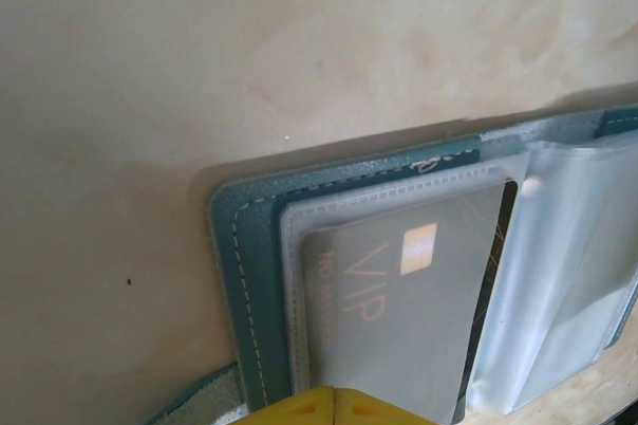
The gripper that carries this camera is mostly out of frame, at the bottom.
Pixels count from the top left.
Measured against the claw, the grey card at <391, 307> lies right.
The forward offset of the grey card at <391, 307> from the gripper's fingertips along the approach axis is 0.4 in.
